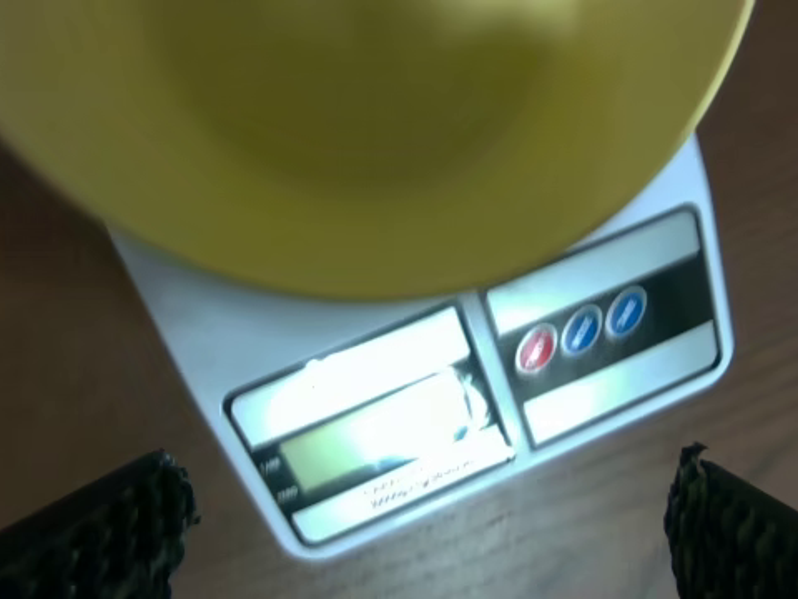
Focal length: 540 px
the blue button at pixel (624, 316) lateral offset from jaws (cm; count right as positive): 5.6
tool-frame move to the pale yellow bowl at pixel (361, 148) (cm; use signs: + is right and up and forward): -1.5, 5.0, 4.8
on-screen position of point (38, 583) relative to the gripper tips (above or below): below
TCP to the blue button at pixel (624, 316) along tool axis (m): 0.070
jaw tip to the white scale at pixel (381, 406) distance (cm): 5.6
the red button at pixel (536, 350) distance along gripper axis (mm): 62
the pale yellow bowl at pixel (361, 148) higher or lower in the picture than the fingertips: higher
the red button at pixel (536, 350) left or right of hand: right
